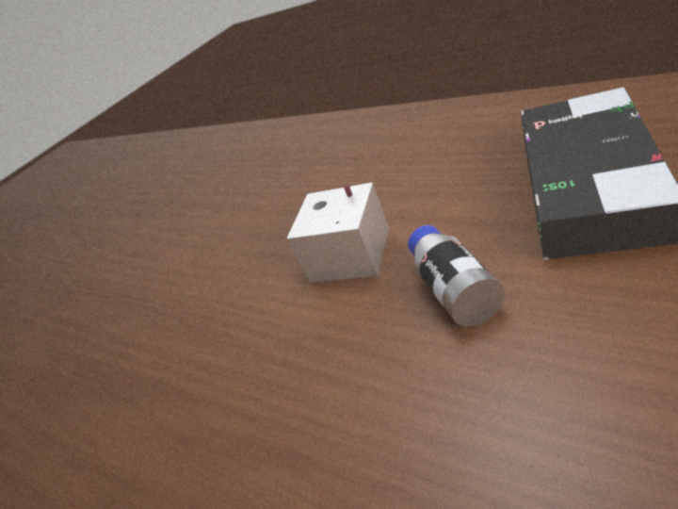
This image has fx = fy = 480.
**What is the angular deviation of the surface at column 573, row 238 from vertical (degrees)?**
0°

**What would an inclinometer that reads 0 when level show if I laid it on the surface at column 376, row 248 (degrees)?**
90°

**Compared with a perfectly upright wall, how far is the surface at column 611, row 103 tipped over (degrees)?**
90°

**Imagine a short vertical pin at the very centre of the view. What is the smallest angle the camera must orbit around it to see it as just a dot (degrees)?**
54°

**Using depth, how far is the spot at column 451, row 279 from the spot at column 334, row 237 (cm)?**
12 centimeters

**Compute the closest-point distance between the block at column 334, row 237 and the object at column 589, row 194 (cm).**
14 centimeters

